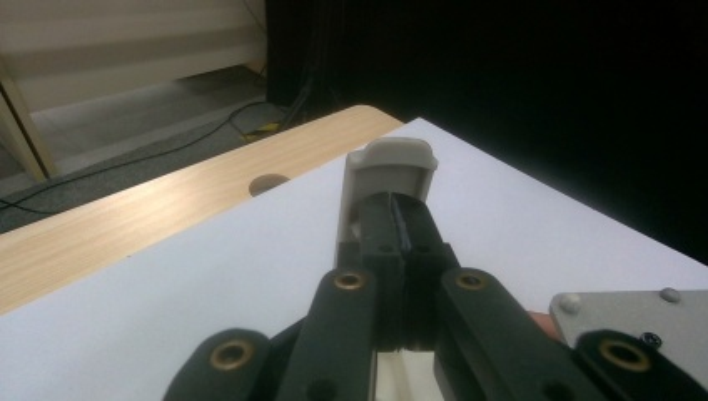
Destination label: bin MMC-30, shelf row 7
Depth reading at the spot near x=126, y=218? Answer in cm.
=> 33 centimetres
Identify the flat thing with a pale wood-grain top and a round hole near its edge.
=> It is a table or desk top.
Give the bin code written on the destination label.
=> MMC-30
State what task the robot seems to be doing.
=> Gripping or handling a pale grey object
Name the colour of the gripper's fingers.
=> Black
